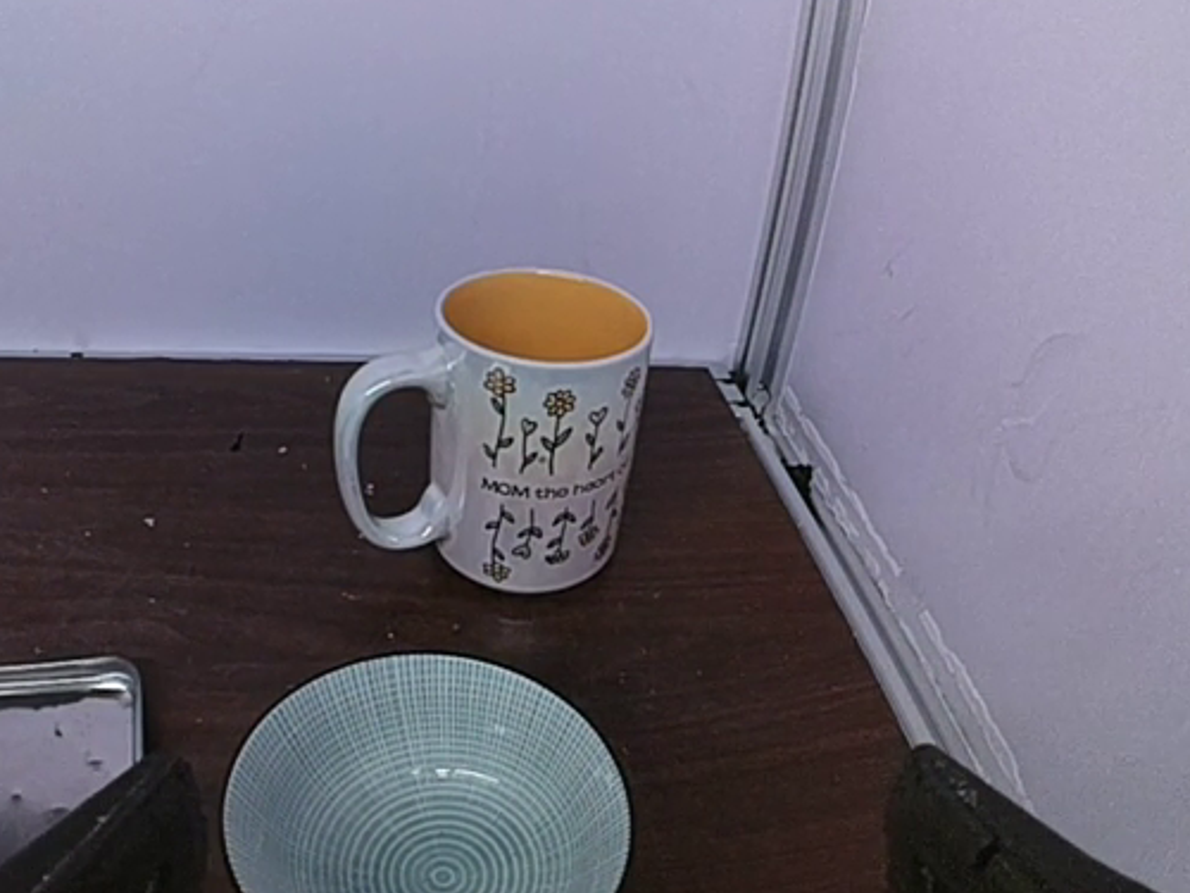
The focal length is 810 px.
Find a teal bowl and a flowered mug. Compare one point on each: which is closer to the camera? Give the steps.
Teal bowl: pixel (424, 806), depth ≈ 23.2 cm
Flowered mug: pixel (534, 370), depth ≈ 28.3 cm
Depths: 23.2 < 28.3
Answer: teal bowl
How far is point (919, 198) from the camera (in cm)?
39.6
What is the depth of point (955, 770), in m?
0.08
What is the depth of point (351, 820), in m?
0.22
